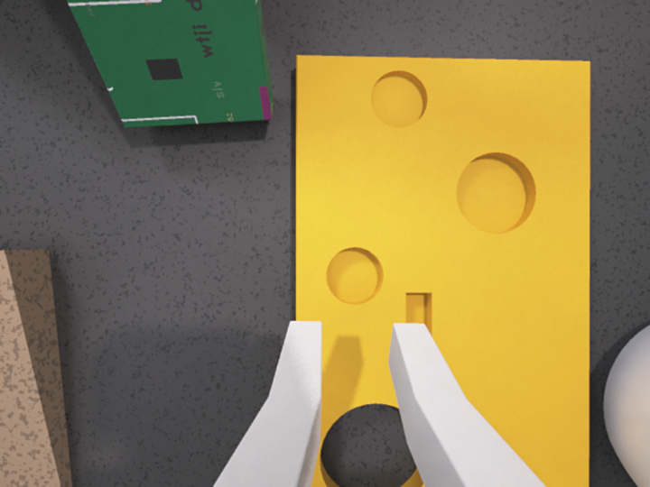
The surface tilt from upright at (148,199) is 90 degrees.
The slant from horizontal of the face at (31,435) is 9 degrees.
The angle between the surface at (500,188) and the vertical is 90 degrees.
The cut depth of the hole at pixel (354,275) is 5 millimeters.
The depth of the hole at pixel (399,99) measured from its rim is 3 millimeters.
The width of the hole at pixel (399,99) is 21 millimeters.
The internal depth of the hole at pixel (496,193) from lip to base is 5 millimeters.
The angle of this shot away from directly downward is 2 degrees.
